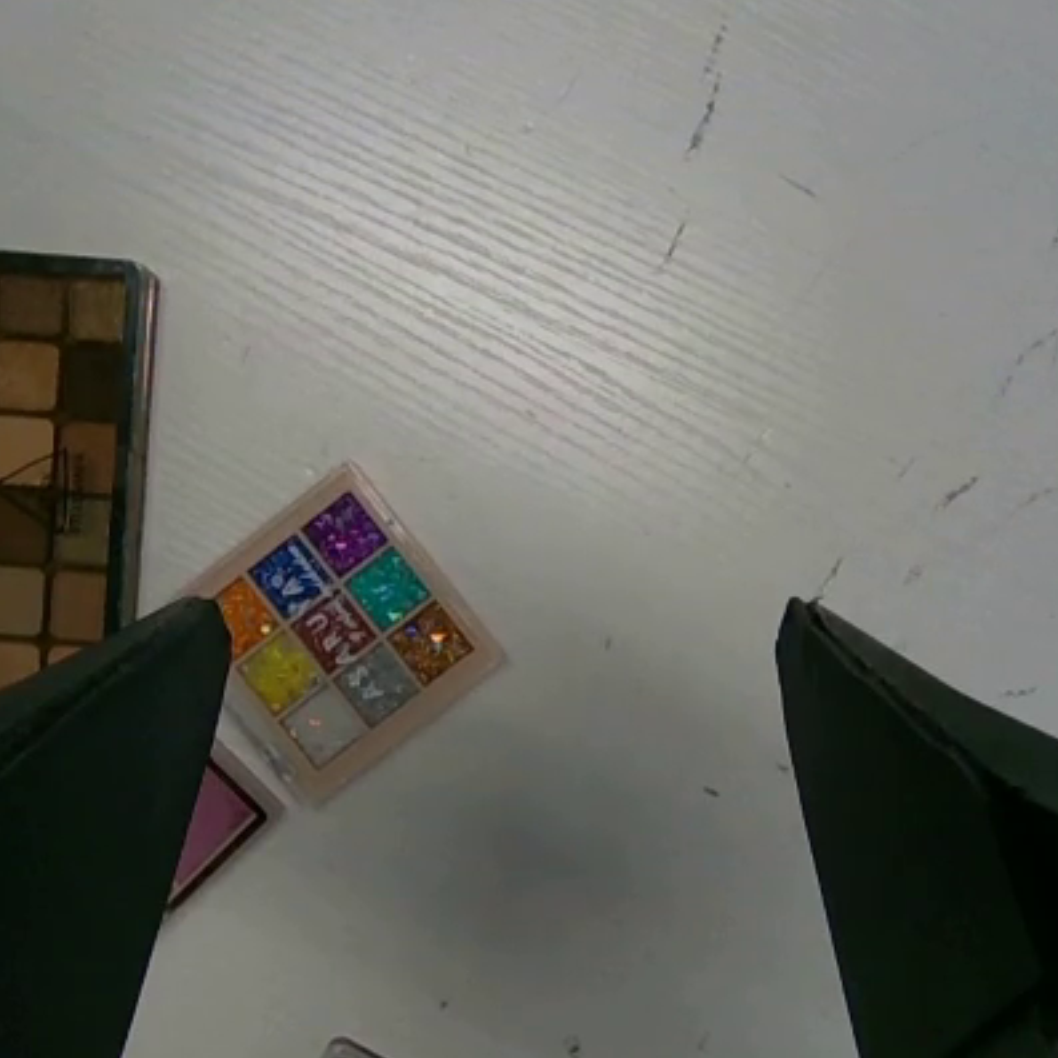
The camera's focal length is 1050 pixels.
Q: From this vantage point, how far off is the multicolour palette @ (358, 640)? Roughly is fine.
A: 289 mm
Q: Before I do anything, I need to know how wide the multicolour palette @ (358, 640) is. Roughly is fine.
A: 69 mm
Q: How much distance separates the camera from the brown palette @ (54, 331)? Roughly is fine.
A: 286 mm
